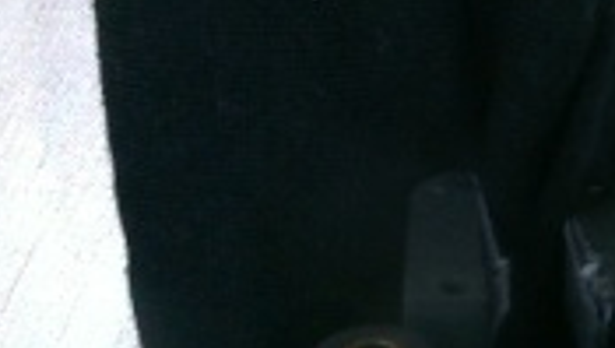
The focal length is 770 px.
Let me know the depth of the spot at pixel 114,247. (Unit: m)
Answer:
Somewhere near 0.126 m.
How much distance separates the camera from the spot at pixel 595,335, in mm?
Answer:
Its depth is about 74 mm.
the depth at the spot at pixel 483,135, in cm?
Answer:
Close to 10.8 cm.
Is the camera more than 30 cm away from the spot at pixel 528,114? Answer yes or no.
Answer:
no
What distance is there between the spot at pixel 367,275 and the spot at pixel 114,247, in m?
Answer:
The distance is about 0.040 m.
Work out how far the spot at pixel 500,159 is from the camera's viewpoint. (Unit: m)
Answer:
The camera is 0.107 m from the spot at pixel 500,159.
